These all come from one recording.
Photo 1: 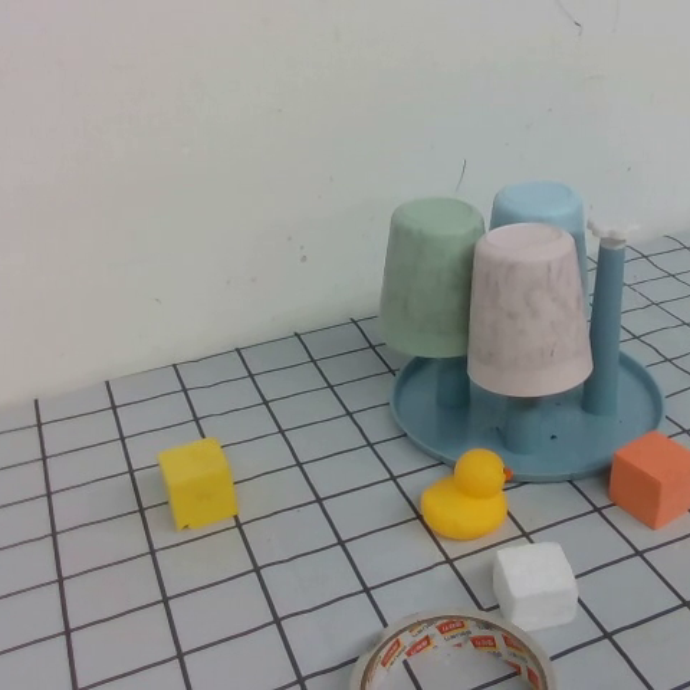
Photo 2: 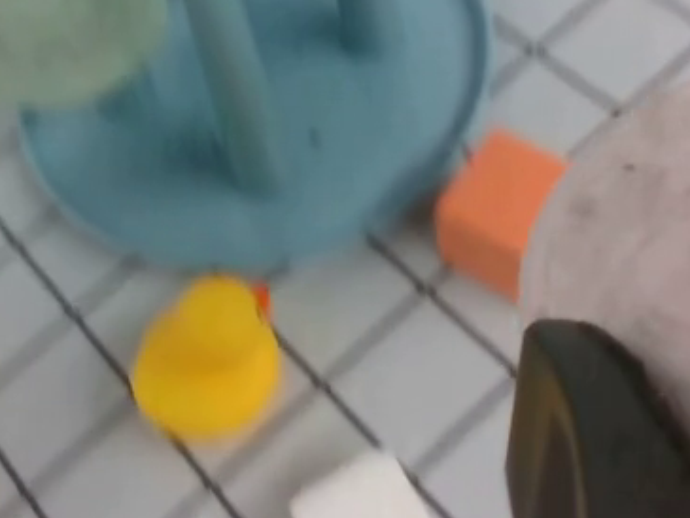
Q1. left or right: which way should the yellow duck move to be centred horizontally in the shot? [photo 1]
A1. left

